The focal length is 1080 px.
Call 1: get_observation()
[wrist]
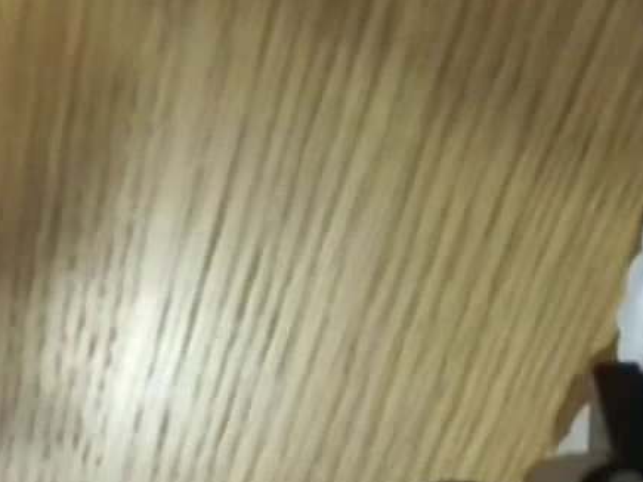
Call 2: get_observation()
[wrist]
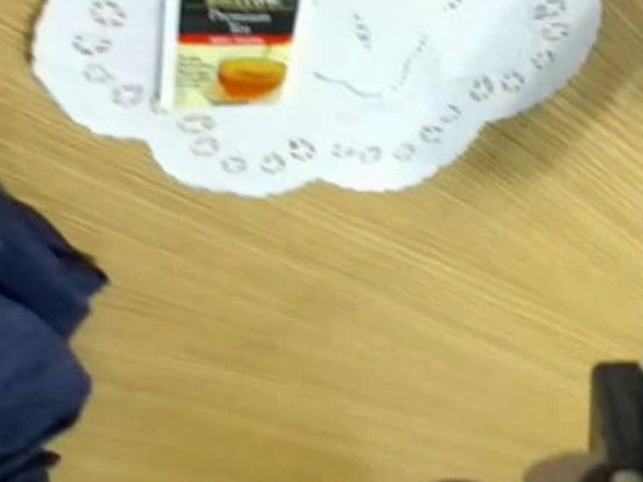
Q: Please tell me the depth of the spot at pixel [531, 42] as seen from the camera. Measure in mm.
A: 503
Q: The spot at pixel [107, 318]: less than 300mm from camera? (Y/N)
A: N.
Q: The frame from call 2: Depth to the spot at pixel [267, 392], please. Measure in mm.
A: 717
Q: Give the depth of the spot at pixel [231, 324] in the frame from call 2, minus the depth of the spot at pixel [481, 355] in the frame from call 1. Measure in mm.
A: 428
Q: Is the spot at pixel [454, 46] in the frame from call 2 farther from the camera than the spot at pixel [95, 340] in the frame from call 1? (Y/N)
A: Y.
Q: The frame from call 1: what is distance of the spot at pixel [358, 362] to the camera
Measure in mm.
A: 216
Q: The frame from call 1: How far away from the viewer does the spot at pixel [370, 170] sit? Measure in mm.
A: 199
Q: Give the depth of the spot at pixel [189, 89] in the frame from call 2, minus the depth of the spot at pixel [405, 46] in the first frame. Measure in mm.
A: 298
